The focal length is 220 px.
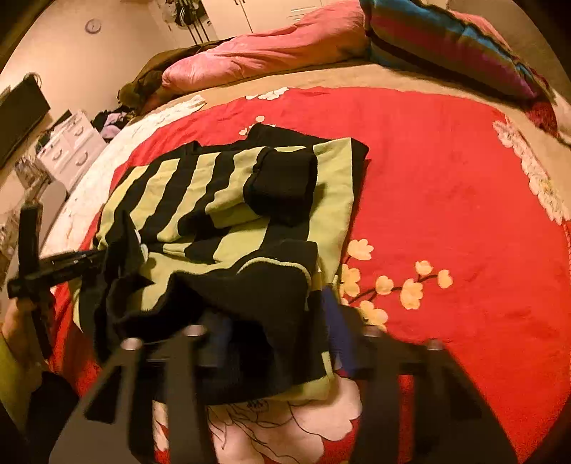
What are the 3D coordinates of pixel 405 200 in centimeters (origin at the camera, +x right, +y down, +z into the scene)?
(11.9, -3.3, 18.8)

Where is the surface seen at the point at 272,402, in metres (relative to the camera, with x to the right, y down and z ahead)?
(-0.008, 0.116, 0.119)

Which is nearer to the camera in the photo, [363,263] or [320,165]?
[363,263]

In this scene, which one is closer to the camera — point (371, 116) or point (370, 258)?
point (370, 258)

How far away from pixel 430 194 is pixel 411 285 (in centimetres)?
10.2

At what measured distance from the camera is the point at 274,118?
1.094 feet

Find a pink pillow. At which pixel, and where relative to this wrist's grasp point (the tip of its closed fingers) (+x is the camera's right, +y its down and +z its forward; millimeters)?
(264,50), offset (-63, -628, 385)

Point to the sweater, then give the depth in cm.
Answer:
(257, 286), 10.6 cm

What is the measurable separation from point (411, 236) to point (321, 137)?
0.178 meters

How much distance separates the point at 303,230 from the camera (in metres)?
0.190

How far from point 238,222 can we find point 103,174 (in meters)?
0.652

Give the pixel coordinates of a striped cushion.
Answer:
(446, 43)

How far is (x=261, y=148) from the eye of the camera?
209mm

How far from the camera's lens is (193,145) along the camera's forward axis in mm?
340

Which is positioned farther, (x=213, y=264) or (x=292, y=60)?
(x=292, y=60)

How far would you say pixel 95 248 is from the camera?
265 mm

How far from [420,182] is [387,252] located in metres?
0.096

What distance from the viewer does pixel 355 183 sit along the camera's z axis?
20.6cm

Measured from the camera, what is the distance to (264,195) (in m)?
0.189

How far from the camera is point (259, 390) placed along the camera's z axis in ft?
0.315
